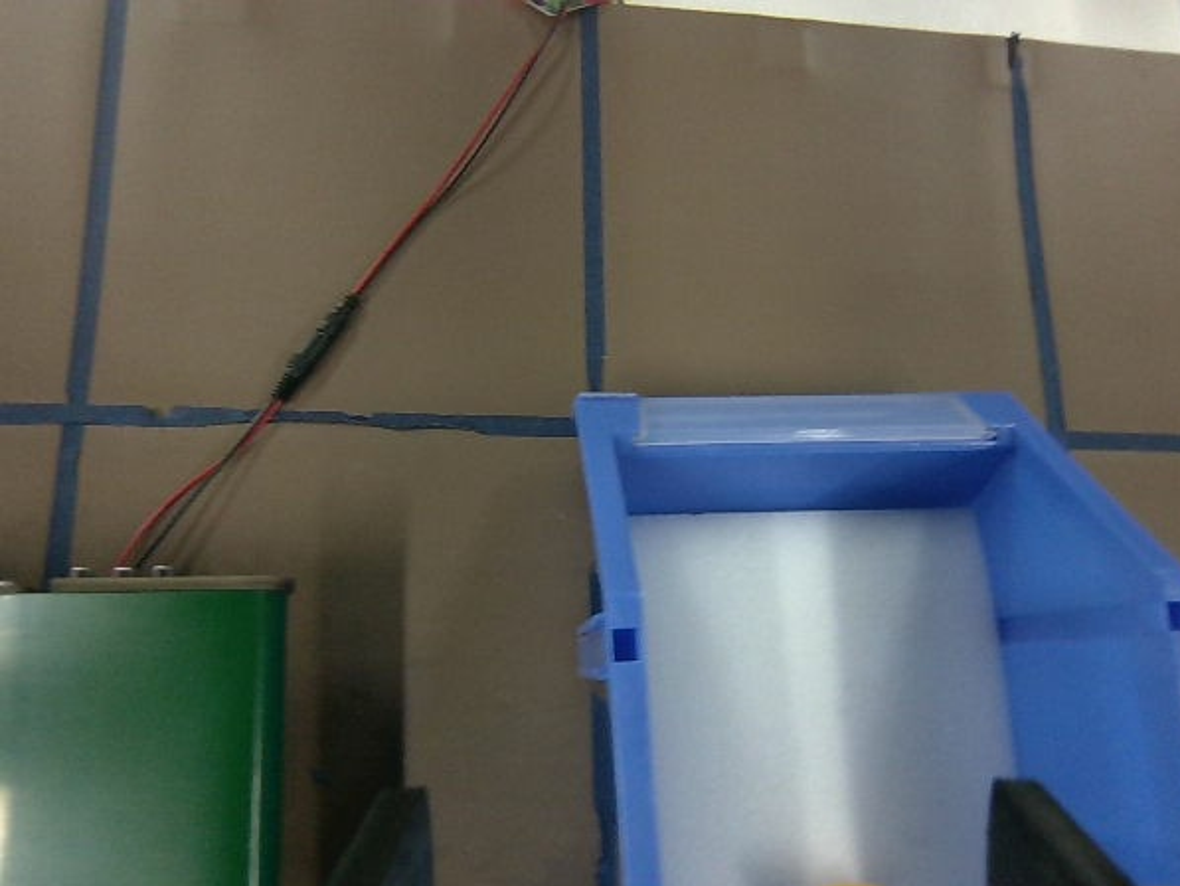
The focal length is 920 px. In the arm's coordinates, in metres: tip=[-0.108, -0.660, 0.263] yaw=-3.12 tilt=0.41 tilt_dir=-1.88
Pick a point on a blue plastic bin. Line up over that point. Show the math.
Blue plastic bin: pixel (1103, 677)
Spot straight below the gripper: (624, 776)
Gap right in the image ≈ 0.186 m
Gap up in the image ≈ 0.028 m
Image right, in the arm's axes = (cos(yaw), sin(yaw)) = (cos(-3.12), sin(-3.12)) = (-1.000, -0.022)
Image up, in the arm's axes = (-sin(yaw), cos(yaw)) = (0.022, -1.000)
Move = gap right * image right + gap up * image up = 0.186 * (-1.000, -0.022) + 0.028 * (0.022, -1.000) = (-0.185, -0.032) m
Target = tip + move = (-0.108, -0.660) + (-0.185, -0.032) = (-0.293, -0.692) m
Distance to move = sqrt((-0.185)^2 + (-0.032)^2) = 0.188 m
Already lined up (within 0.02 m)? 0.188 >= 0.02, so no
